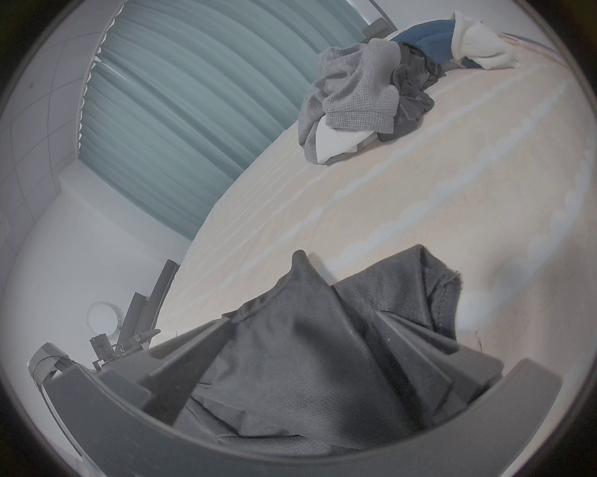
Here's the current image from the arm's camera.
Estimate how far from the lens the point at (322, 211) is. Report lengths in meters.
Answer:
0.186
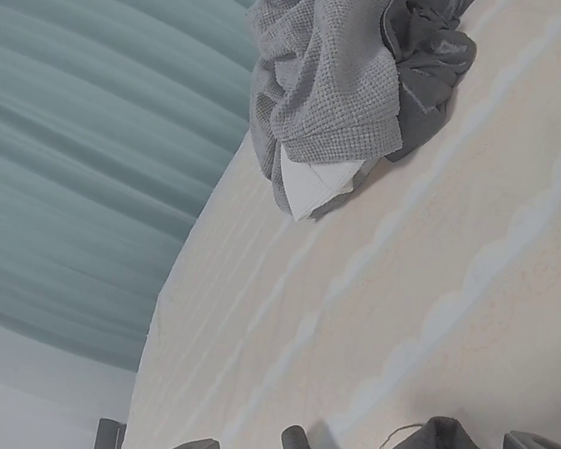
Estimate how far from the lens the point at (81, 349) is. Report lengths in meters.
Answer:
2.175
